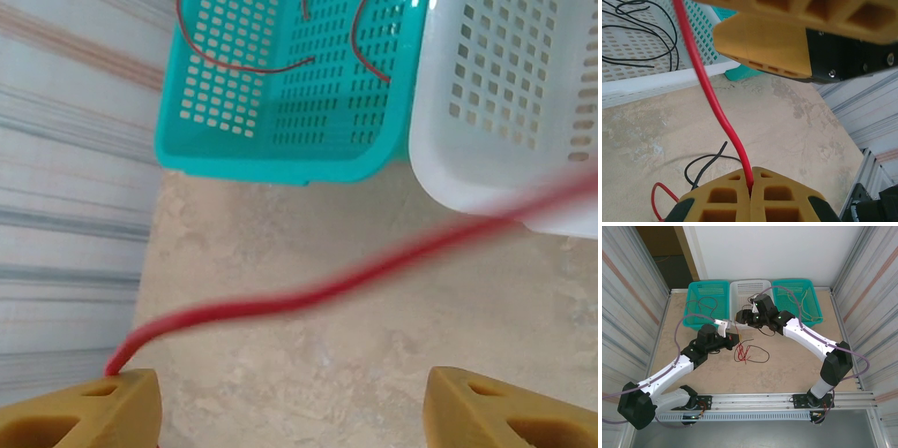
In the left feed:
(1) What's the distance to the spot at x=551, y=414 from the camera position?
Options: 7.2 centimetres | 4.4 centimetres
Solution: 7.2 centimetres
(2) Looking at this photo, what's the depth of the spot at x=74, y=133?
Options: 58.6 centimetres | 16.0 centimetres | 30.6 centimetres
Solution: 58.6 centimetres
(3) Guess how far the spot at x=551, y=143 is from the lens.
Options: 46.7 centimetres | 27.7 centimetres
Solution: 27.7 centimetres
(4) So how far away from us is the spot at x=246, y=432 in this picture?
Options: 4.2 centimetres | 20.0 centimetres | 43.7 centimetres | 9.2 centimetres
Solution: 43.7 centimetres
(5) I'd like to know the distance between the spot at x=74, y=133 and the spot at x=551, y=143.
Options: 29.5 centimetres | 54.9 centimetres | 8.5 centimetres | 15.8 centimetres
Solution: 54.9 centimetres
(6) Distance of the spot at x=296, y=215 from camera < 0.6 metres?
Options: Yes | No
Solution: Yes
